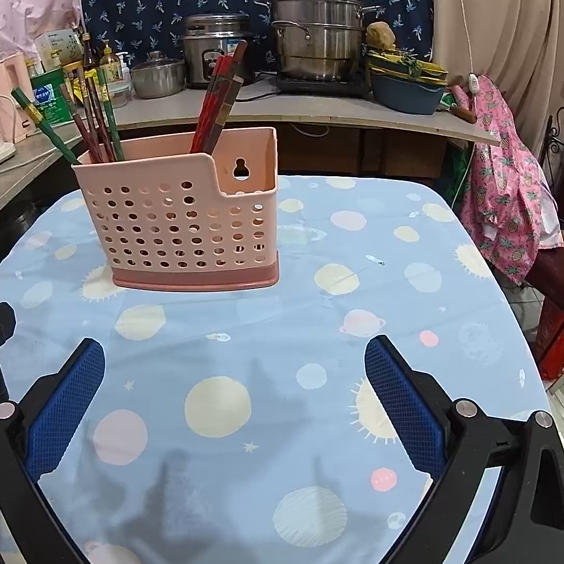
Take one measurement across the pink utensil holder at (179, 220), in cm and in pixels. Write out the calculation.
Physical span ~ 16.0 cm
Edge pixels: (173, 134), (181, 290)
Apparent span = sqrt((181 - 173)**2 + (290 - 134)**2) = 156 px
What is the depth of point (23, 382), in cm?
24.7
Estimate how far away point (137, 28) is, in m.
1.068
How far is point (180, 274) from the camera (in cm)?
32.3
